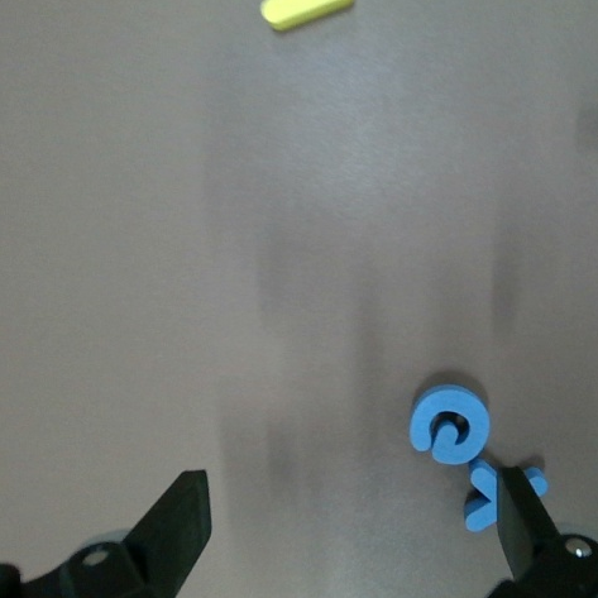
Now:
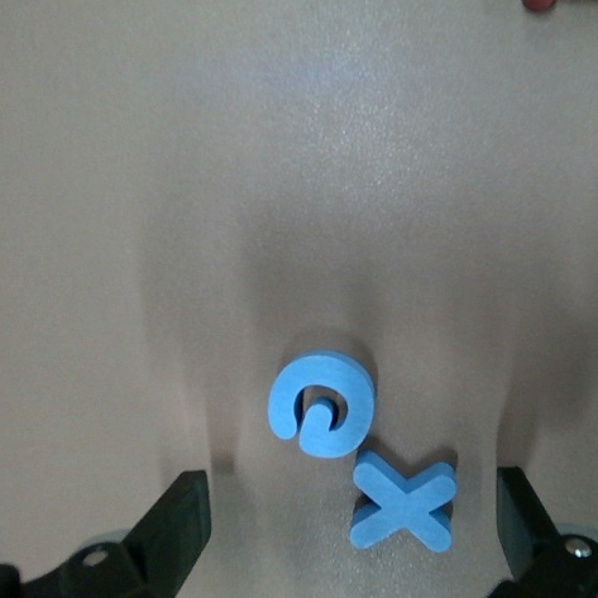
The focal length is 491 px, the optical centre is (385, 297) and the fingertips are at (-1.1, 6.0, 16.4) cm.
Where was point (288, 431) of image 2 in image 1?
[425, 445]
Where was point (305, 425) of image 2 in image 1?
[437, 441]
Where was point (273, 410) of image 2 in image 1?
[414, 429]
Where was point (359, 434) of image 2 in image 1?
[477, 447]
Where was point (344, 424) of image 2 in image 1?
[466, 439]
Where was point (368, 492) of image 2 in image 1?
[482, 490]
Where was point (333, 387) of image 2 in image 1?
[459, 412]
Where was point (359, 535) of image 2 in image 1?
[474, 521]
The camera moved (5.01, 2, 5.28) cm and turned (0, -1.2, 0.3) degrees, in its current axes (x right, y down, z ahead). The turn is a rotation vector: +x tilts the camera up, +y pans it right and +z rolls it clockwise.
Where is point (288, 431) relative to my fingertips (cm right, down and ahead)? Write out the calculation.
Same point in image 1: (425, 445)
Lens distortion: small
With the camera's turn undone = (425, 445) rotated by (0, 1.2, -0.3) degrees = (436, 445)
Shift in x = 436 − 288 = 148 px
Pixels from centre = 436 − 385 = 51 px
Depth = (focal length × move right − pixels from centre × move ahead) / shift = (491 × 5.01 − 51 × 5.28) / 148 = (2459.91 − 269.28) / 148 = 2190.63 / 148 = 14.8 cm
Right of the camera = (x − centre x) × depth / focal length = (288 − 385) × 14.8 / 491 = -2.9 cm
Down from the camera = (y − centre y) × depth / focal length = (431 − 297) × 14.8 / 491 = 4.0 cm
Offset = (right, down, depth) − fingertips = (-2.9, 4.0, 14.8) − (-1.1, 6.0, 16.4) = (-1.8, -2.0, -1.6) cm
Between the fingers? no
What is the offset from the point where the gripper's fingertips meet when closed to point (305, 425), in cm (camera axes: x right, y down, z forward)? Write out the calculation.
Same point in image 1: (437, 441)
Lens distortion: small
With the camera's turn undone = (437, 441) rotated by (0, 1.2, -0.3) degrees = (448, 441)
Shift in x = 448 − 305 = 143 px
Pixels from centre = 448 − 385 = 63 px
Depth = (focal length × move right − pixels from centre × move ahead) / shift = (491 × 5.01 − 63 × 5.28) / 143 = (2459.91 − 332.64) / 143 = 2127.27 / 143 = 14.9 cm
Right of the camera = (x − centre x) × depth / focal length = (305 − 385) × 14.9 / 491 = -2.4 cm
Down from the camera = (y − centre y) × depth / focal length = (425 − 297) × 14.9 / 491 = 3.9 cm
Offset = (right, down, depth) − fingertips = (-2.4, 3.9, 14.9) − (-1.1, 6.0, 16.4) = (-1.3, -2.1, -1.5) cm
Between the fingers? no
